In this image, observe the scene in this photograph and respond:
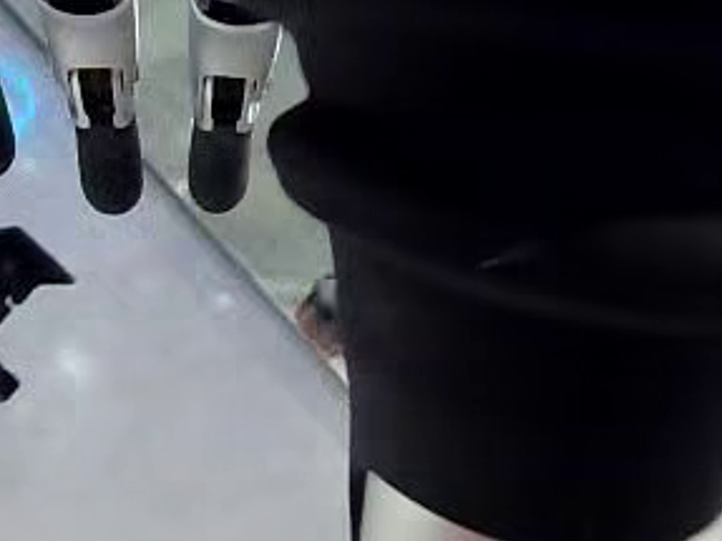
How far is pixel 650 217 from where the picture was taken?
0.06 m

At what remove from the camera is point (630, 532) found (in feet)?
0.22

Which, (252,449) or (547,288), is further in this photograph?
(252,449)

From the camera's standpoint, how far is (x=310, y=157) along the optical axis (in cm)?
6.4

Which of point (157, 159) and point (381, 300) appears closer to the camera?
point (381, 300)

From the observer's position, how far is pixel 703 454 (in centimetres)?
6.6

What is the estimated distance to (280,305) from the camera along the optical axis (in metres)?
0.59

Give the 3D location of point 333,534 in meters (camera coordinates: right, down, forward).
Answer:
(-0.024, 0.228, 0.647)

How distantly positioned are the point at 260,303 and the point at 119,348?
11.9 centimetres

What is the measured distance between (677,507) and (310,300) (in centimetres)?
54.3

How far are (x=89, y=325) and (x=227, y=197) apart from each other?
319mm

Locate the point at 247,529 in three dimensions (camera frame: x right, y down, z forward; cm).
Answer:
(-9.0, 20.6, 58.8)

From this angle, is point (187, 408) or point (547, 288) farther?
point (187, 408)

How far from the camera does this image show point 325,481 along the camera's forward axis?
63.7 centimetres

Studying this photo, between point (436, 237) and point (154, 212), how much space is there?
1.597ft

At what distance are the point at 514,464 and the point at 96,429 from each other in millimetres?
483

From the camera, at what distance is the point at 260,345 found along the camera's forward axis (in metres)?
0.59

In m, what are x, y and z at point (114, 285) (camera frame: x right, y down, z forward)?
(-0.169, 0.011, 0.504)

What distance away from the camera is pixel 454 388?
2.59 inches

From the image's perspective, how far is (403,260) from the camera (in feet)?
0.20
